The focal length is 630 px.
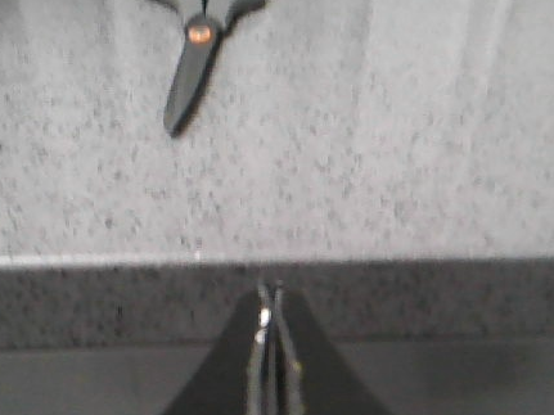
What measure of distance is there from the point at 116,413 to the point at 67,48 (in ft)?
0.58

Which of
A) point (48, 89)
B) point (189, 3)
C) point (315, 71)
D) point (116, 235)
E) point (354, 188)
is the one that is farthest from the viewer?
point (189, 3)

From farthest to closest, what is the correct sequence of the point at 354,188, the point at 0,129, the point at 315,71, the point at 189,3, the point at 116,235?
the point at 189,3, the point at 315,71, the point at 0,129, the point at 354,188, the point at 116,235

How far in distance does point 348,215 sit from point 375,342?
0.148 ft

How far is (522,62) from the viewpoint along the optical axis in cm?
31.5

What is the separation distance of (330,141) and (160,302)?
0.313 ft

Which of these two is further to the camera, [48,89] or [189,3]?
[189,3]

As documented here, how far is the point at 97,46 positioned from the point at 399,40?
157 millimetres

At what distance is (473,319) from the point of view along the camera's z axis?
0.723 feet

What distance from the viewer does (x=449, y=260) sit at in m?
0.21

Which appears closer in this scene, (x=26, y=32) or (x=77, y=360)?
(x=77, y=360)

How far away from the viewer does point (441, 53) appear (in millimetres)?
322

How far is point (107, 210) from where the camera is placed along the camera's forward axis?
0.22 meters

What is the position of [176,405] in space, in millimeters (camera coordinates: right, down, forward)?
(-12, 24, 79)

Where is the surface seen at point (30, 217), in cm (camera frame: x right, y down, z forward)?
(-8.2, 0.3, 21.1)

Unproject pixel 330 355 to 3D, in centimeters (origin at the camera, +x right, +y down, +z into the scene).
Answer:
(0.8, 2.1, 9.1)

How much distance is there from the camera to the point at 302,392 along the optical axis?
0.08m

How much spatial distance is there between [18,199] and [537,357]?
0.627 feet

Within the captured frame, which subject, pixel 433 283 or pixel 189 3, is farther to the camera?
pixel 189 3

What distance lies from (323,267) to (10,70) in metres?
0.18

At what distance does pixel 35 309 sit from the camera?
20.4 centimetres

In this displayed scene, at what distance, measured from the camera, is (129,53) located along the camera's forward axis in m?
0.31

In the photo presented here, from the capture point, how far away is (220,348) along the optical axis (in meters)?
0.09
